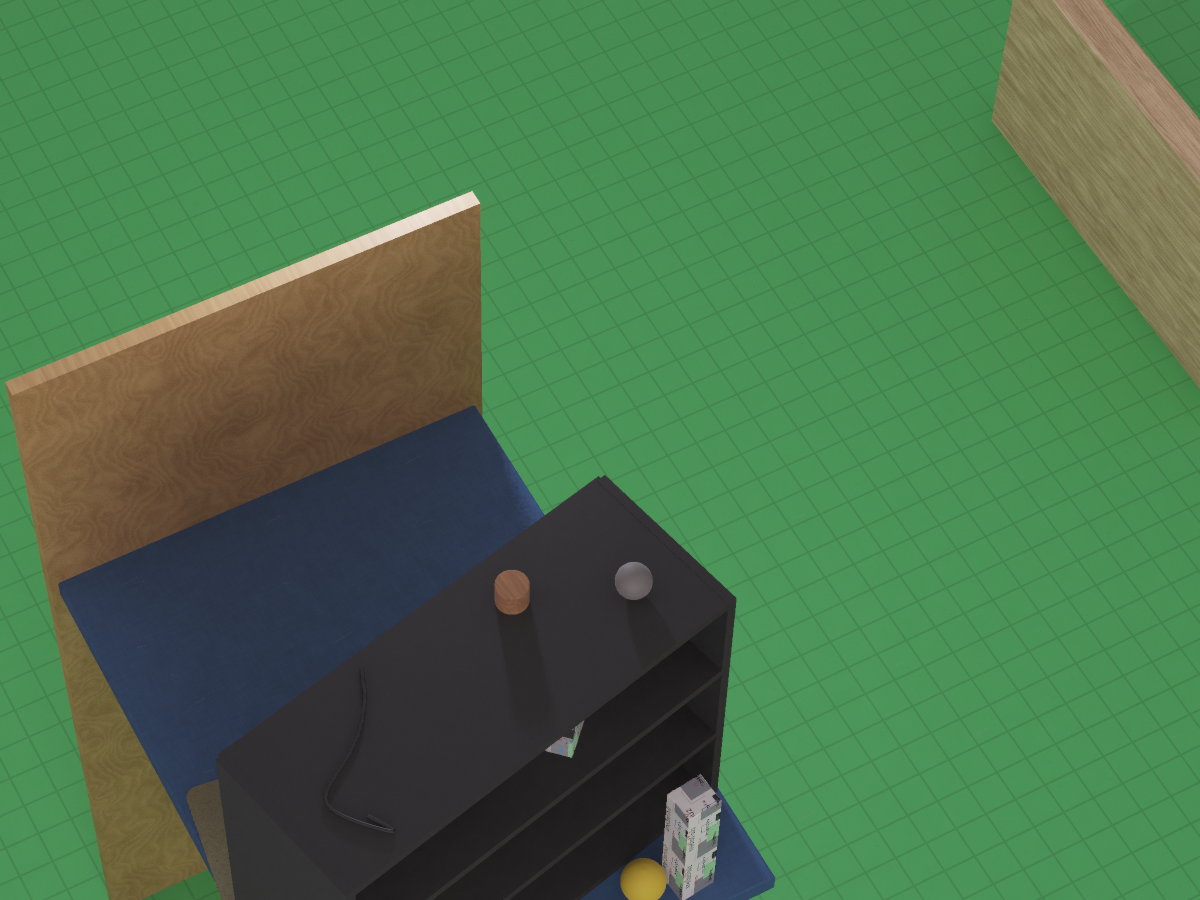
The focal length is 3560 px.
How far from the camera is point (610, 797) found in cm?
390.5

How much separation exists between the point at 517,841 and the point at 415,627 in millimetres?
310

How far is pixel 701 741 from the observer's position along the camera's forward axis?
3947 mm

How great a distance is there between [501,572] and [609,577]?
114 millimetres

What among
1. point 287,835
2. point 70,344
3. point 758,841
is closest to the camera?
point 287,835

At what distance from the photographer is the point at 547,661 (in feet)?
12.09

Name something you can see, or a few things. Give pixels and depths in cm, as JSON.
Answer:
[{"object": "box", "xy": [691, 837], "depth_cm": 388.2}, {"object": "ball", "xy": [643, 880], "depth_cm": 396.0}]

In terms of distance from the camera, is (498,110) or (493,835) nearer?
(493,835)

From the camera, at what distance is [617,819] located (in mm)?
4043

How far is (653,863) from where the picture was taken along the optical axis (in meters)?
3.98

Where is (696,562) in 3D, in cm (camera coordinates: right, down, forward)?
(10.2, 11.9, 375.8)

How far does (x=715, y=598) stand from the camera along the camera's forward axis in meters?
3.73

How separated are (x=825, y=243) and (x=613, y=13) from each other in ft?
1.90

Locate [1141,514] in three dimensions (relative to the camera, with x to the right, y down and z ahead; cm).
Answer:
(81.1, 9.7, 532.5)

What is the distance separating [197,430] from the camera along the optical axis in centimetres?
412.5

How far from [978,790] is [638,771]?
123.9 cm

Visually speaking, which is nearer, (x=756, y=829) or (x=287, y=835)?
(x=287, y=835)

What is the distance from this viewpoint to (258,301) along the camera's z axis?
13.093 ft
